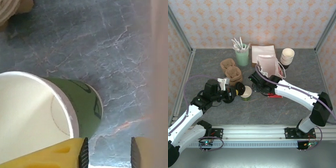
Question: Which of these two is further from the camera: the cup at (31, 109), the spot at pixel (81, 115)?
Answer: cup at (31, 109)

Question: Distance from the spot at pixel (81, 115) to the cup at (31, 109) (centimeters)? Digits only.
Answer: 8.7

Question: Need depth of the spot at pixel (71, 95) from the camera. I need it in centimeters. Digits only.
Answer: 17.3

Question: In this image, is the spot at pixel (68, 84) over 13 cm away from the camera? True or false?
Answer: True

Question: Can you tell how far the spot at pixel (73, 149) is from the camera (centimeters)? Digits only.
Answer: 8.2

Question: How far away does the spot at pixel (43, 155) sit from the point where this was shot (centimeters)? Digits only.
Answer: 7.8

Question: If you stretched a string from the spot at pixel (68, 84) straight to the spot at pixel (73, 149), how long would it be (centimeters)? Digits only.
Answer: 11.6

